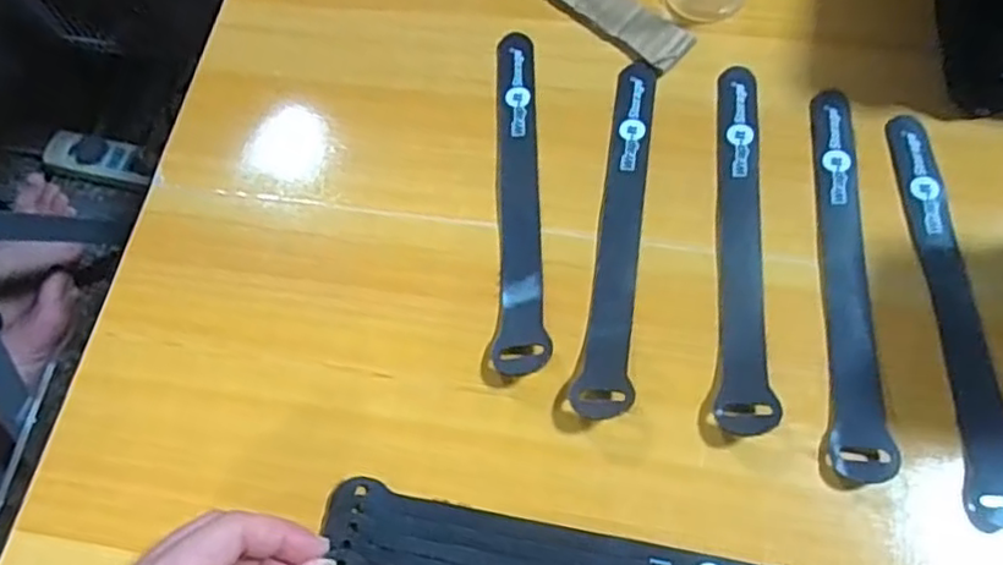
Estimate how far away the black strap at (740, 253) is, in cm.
37.1
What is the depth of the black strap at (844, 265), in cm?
36.3
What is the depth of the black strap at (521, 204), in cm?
39.1
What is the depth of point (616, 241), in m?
0.373
